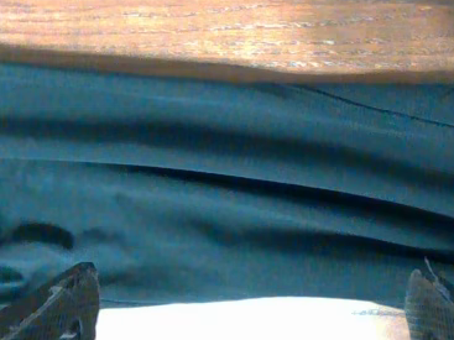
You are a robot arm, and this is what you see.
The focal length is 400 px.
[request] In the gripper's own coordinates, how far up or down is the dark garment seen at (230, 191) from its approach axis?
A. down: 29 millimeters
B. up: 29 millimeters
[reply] A. down: 29 millimeters
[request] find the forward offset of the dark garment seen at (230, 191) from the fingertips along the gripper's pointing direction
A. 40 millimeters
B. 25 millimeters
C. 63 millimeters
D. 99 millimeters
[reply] D. 99 millimeters
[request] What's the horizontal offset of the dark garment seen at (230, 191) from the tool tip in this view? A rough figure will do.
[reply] left: 12 millimeters
